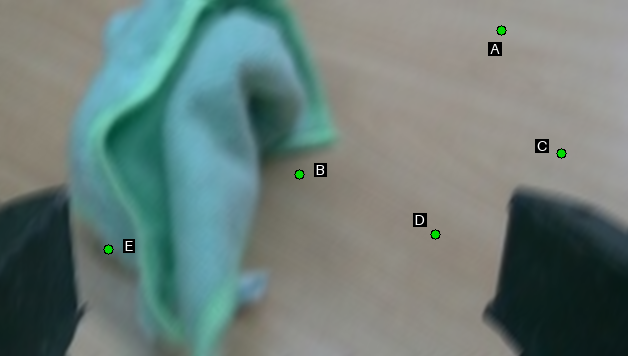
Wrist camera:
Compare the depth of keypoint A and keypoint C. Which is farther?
keypoint A
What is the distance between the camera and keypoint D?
around 0.211 meters
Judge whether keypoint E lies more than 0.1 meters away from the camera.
yes
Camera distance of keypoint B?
around 0.233 meters
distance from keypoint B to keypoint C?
around 0.102 meters
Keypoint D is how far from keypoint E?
around 0.122 meters
